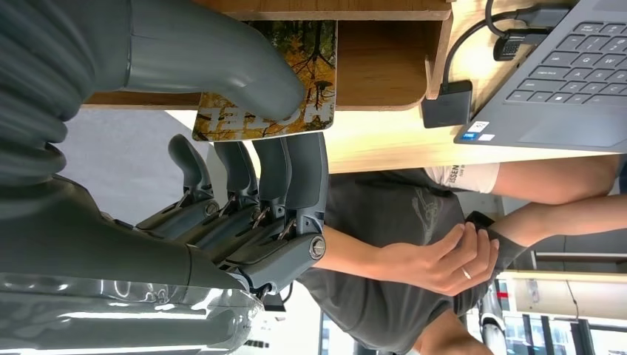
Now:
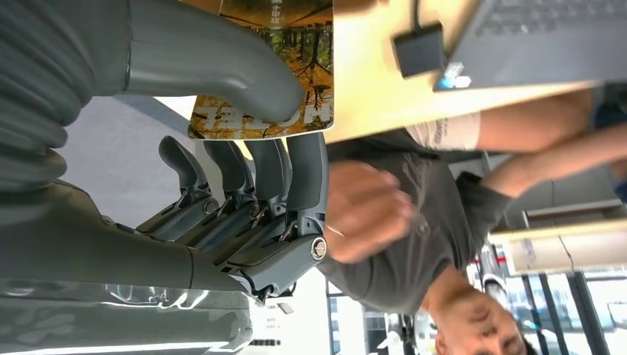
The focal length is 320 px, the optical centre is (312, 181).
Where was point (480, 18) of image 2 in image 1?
[513, 83]
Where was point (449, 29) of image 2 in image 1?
[480, 89]
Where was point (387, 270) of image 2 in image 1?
[381, 305]
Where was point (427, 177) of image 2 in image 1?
[437, 216]
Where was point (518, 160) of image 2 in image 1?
[534, 208]
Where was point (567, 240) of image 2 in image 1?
[574, 286]
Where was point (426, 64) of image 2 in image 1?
[450, 119]
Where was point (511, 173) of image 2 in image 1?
[525, 220]
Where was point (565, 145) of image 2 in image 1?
[586, 202]
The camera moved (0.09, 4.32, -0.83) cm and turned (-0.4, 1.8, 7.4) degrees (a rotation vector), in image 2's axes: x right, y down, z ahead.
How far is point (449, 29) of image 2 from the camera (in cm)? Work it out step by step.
Match in image 1: (480, 89)
Lens distortion: small
Without the rotation = (480, 89) rotated by (0.4, -1.8, -7.4) degrees = (455, 68)
Shift in y = 68 - 29 = 39 px
Pixels from centre = 68 - 181 = -113 px
Depth = (focal length · move down - pixels from centre · move ahead) / shift = (320 · 4.32 - (-113) · (-0.83)) / 39 = (1382.4 - 93.79) / 39 = 1288.61 / 39 = 33.0 cm
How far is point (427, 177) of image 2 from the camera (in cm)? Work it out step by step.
Match in image 1: (437, 216)
Lens distortion: small
Without the rotation = (437, 216) rotated by (0.4, -1.8, -7.4) degrees = (429, 198)
Shift in y = 198 - 177 = 21 px
Pixels from centre = 198 - 181 = 17 px
Depth = (focal length · move down - pixels from centre · move ahead) / shift = (320 · 4.32 - 17 · (-0.83)) / 21 = (1382.4 - (-14.11)) / 21 = 1396.51 / 21 = 66.5 cm
